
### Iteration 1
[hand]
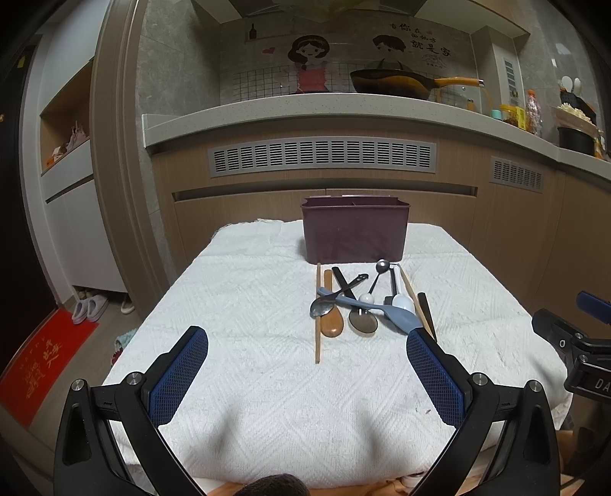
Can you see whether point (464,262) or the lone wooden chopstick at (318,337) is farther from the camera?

Point (464,262)


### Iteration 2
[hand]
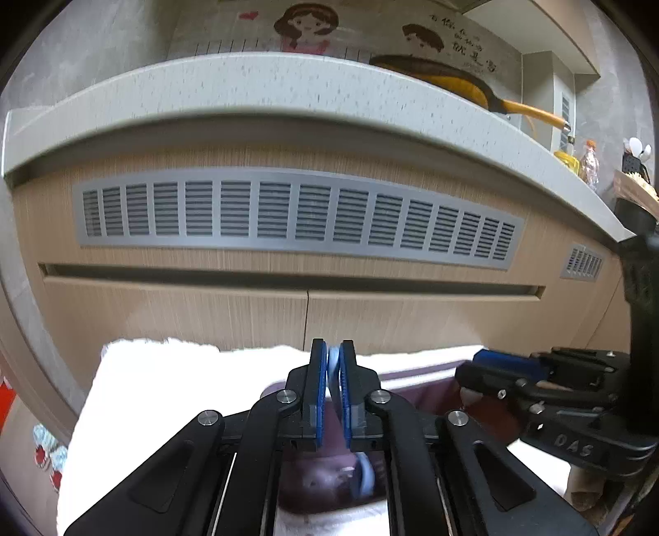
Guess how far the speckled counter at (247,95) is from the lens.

Approximately 0.159m

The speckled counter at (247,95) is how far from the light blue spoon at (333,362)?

Approximately 0.206m

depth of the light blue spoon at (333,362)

Approximately 0.115m

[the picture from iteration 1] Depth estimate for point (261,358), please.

Approximately 0.241m

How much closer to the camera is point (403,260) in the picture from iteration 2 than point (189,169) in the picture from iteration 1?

0.287m


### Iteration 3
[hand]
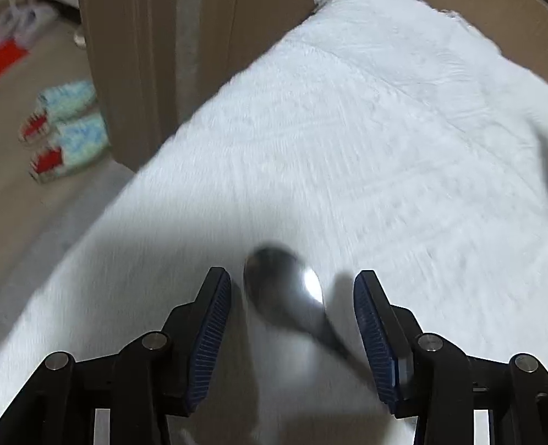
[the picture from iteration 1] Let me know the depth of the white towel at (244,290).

Approximately 0.360m

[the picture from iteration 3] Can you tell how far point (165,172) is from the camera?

Approximately 0.148m

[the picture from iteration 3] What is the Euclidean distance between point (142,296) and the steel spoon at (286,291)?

Approximately 0.056m

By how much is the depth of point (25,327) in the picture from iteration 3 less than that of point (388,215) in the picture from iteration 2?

0.150m

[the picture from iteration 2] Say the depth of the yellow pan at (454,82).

Approximately 0.330m

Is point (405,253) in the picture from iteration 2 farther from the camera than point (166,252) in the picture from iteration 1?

No

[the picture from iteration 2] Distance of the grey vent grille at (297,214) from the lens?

Approximately 0.240m

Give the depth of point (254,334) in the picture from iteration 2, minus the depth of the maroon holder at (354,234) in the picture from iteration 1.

-0.093m

